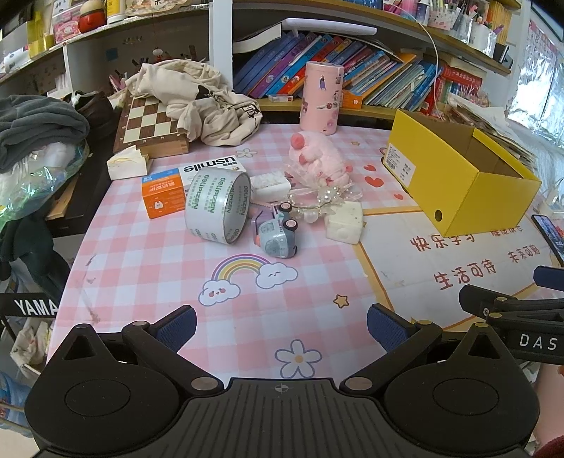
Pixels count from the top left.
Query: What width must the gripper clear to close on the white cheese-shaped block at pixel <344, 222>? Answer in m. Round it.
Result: ~0.05 metres.
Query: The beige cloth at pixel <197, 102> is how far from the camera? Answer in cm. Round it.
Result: ~41 centimetres.
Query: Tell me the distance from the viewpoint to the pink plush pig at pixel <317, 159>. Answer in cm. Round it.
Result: ~36 centimetres.
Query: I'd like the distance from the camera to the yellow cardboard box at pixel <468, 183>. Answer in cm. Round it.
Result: ~27 centimetres.
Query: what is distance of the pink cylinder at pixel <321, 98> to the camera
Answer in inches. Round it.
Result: ~19 inches.
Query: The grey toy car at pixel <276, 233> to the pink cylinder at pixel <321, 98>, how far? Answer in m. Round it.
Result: ~0.38 metres.
